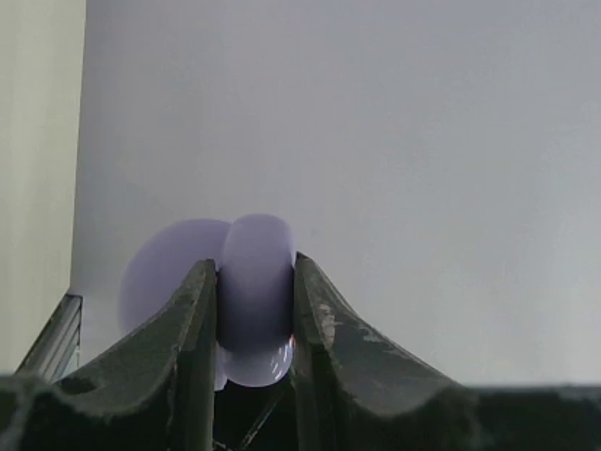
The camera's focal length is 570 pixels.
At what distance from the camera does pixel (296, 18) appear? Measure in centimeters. About 74.1 centimeters from the camera.
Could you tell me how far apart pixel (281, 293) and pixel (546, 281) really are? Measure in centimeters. Approximately 86.7 centimeters.
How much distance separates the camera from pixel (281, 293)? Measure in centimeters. The depth is 14.1 centimeters.
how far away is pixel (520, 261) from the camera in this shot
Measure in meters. Roughly 0.896 meters from the viewpoint.
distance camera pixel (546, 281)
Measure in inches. 36.0 inches or so.
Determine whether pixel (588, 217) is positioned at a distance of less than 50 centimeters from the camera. no
